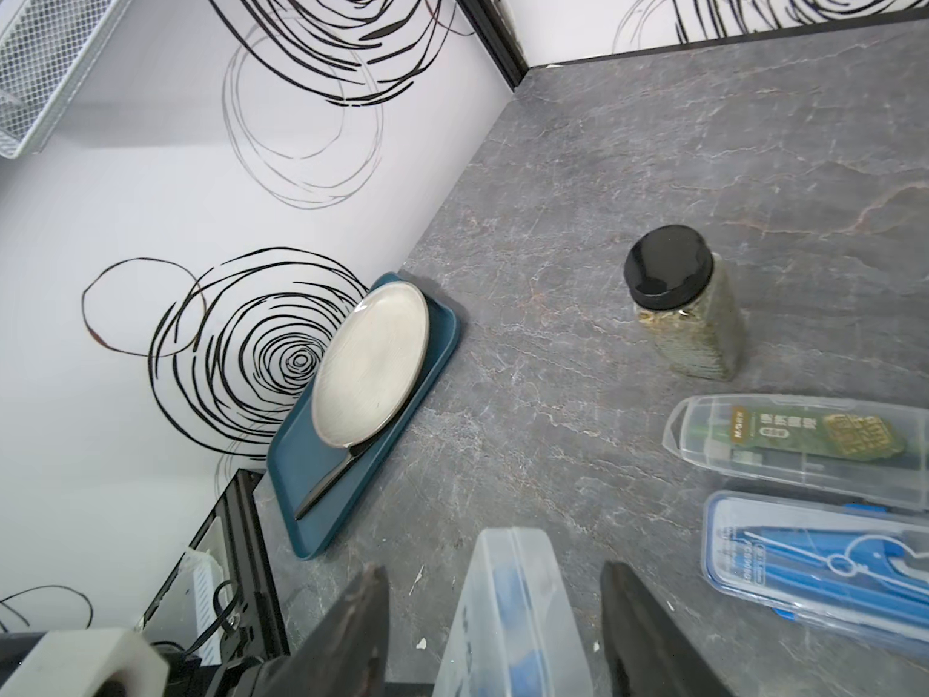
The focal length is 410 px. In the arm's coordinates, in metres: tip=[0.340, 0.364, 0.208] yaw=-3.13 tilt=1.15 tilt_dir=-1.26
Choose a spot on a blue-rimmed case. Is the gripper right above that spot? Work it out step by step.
Blue-rimmed case: at (894, 582)
Spot straight below the gripper: (688, 622)
Gap right in the picture ≈ 0.093 m
Gap up in the picture ≈ 0.012 m
Picture right, in the arm's axes = (cos(yaw), sin(yaw)) = (cos(-3.13), sin(-3.13)) = (-1.000, -0.012)
Picture up, in the arm's axes = (-sin(yaw), cos(yaw)) = (0.012, -1.000)
Move = gap right · picture right + gap up · picture up = 0.093 · (-1.000, -0.012) + 0.012 · (0.012, -1.000) = (-0.093, -0.013) m
New position = tip + move = (0.340, 0.364) + (-0.093, -0.013) = (0.247, 0.351) m
Distance to move = √((-0.093)² + (-0.013)²) = 0.094 m
Lined up (within 0.02 m)? 0.094 ≥ 0.02, so no
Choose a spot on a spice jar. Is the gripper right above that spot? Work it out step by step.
Spice jar: at (686, 306)
Spot straight below the gripper: (688, 622)
Gap right in the picture ≈ 0.050 m
Gap up in the picture ≈ 0.124 m
Picture right, in the arm's axes = (cos(yaw), sin(yaw)) = (cos(-3.13), sin(-3.13)) = (-1.000, -0.012)
Picture up, in the arm's axes = (-sin(yaw), cos(yaw)) = (0.012, -1.000)
Move = gap right · picture right + gap up · picture up = 0.050 · (-1.000, -0.012) + 0.124 · (0.012, -1.000) = (-0.049, -0.125) m
New position = tip + move = (0.340, 0.364) + (-0.049, -0.125) = (0.291, 0.239) m
Distance to move = √((-0.049)² + (-0.125)²) = 0.134 m
Lined up (within 0.02 m)? 0.134 ≥ 0.02, so no
